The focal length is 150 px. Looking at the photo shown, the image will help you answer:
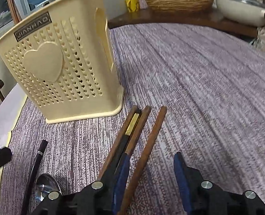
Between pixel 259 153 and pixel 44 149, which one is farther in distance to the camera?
pixel 44 149

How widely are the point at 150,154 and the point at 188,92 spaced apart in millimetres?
109

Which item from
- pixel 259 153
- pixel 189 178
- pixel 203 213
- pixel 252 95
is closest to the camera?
pixel 203 213

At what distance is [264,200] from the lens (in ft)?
0.258

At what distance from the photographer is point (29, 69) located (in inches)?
5.66

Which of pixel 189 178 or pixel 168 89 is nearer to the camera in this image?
pixel 189 178

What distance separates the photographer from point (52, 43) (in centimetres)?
12.5

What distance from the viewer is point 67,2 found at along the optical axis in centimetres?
9.7

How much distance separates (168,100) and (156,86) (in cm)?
3.5

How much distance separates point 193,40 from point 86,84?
311mm

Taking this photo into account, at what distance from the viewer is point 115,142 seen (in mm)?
162

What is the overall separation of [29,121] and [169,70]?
27.3 centimetres

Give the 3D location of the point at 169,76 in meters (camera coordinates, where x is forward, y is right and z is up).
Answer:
(0.238, 0.060, 0.051)

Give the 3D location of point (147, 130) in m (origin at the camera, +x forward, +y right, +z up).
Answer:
(0.171, 0.017, -0.027)

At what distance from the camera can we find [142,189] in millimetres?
124

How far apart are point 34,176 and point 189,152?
0.642 ft

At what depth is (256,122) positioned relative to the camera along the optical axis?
0.464 feet

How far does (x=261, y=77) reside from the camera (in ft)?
0.653

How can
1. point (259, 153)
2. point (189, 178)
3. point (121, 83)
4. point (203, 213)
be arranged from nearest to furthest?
point (203, 213) → point (189, 178) → point (259, 153) → point (121, 83)

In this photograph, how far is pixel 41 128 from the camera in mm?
210

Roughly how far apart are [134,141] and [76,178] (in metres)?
0.078

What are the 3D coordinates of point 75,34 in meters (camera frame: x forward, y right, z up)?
(0.121, -0.054, 0.068)
